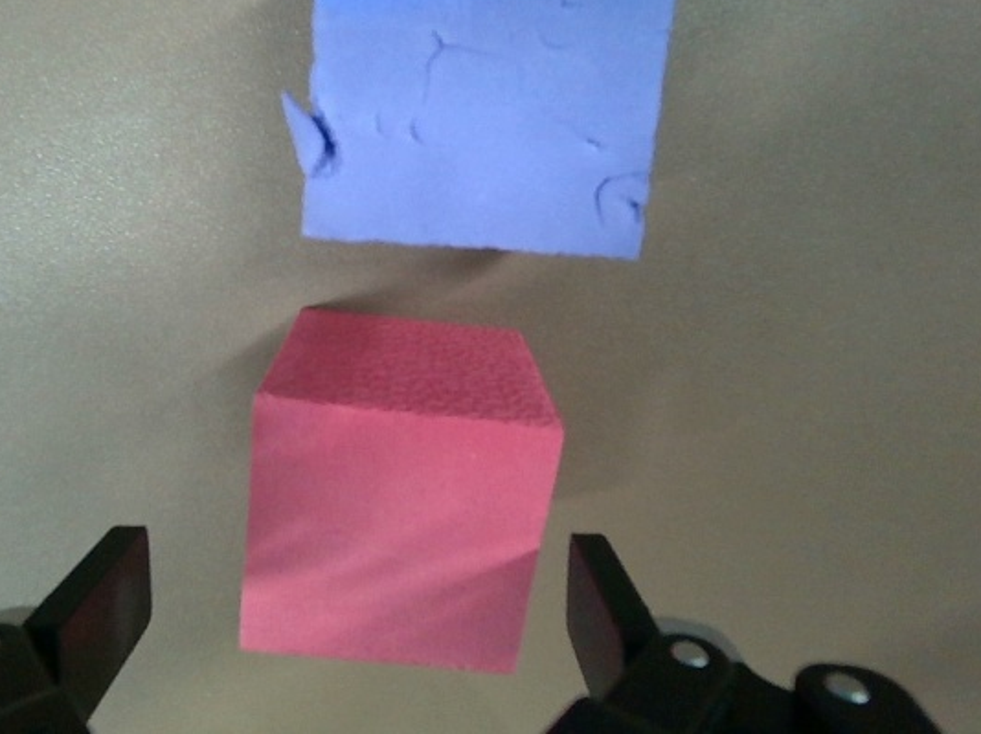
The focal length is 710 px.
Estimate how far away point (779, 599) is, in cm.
21.7
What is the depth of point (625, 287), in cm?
18.9
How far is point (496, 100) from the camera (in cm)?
11.9
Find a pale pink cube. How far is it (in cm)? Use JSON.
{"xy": [408, 435], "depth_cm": 13.5}
